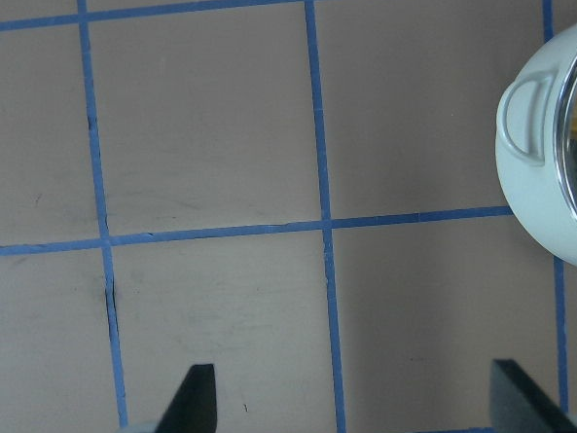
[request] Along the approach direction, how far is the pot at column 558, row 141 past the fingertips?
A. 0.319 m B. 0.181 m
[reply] B
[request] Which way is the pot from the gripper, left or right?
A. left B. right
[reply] B
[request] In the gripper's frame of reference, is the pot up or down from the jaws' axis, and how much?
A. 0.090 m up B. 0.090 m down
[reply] A
